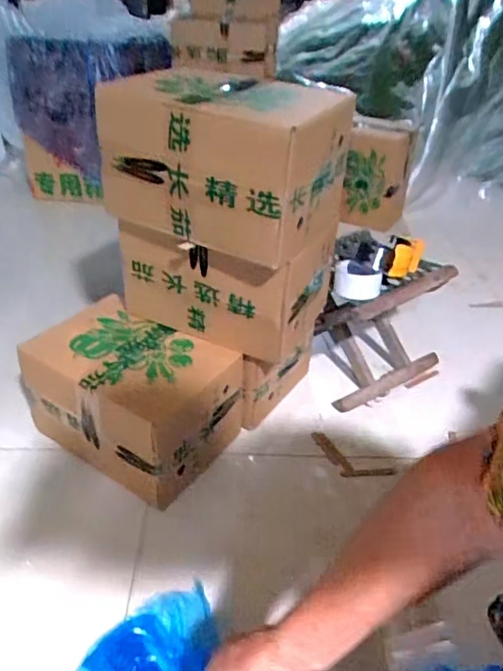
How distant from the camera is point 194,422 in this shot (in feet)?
2.594

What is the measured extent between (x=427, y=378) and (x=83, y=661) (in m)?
0.778

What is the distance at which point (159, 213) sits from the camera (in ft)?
2.386

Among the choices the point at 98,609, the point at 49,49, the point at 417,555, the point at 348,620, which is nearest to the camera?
the point at 417,555

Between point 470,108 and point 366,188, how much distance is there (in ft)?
3.765

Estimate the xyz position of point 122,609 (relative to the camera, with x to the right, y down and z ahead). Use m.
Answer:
(-0.166, 0.354, 0.684)

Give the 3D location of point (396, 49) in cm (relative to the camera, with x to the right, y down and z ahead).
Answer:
(69.4, -136.9, 254.0)

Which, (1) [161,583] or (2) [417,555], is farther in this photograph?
(1) [161,583]

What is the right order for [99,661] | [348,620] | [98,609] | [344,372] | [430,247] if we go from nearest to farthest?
[348,620] < [99,661] < [98,609] < [344,372] < [430,247]

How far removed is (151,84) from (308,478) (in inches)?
24.56

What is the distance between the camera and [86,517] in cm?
77.1

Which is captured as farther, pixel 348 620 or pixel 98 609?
pixel 98 609

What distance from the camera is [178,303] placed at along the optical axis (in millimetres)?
829

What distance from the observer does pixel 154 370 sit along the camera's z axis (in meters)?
0.778

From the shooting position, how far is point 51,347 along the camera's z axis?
0.791 metres

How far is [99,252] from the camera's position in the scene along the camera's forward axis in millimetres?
1492

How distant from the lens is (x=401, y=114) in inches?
87.94

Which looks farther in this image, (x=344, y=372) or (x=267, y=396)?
(x=344, y=372)

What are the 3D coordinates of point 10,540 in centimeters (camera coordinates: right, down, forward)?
(-33.1, 28.2, 72.8)

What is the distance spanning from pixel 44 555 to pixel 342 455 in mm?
482

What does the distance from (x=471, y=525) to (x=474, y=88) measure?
2.543 metres

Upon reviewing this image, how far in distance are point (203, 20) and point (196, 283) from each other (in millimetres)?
1094

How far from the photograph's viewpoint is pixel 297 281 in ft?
2.582
